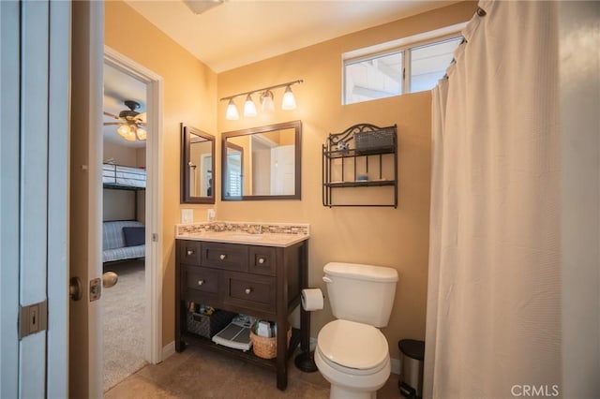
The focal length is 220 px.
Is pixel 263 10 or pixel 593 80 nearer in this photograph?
pixel 593 80

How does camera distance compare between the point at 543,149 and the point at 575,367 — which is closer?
the point at 575,367

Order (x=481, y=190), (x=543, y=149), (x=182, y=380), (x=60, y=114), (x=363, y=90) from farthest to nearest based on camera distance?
(x=363, y=90) > (x=182, y=380) > (x=481, y=190) > (x=543, y=149) > (x=60, y=114)

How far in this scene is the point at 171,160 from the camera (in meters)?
1.84

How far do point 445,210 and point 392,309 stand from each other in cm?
90

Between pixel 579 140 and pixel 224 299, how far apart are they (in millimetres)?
1870

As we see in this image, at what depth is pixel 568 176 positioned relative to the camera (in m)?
0.57

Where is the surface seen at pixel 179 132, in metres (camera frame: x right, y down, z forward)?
(-1.04, -0.58, 1.90)

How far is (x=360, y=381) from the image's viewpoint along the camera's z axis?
107 centimetres

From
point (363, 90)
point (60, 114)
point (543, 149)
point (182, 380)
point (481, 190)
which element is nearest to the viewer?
point (60, 114)

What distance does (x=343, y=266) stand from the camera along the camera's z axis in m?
1.64

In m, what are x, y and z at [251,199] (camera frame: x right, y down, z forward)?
(-0.47, 0.00, 2.16)

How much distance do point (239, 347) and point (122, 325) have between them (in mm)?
1460

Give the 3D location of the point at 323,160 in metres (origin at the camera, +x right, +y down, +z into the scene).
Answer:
(0.20, -0.33, 1.87)

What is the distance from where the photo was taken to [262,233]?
80.4 inches

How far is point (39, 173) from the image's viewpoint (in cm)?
48

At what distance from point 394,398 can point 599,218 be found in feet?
4.97

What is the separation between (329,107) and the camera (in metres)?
1.89

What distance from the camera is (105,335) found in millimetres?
2029

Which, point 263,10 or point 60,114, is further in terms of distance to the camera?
point 263,10

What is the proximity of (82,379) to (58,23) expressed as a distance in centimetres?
87

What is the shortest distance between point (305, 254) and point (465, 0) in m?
2.16

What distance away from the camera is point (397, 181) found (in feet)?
5.41
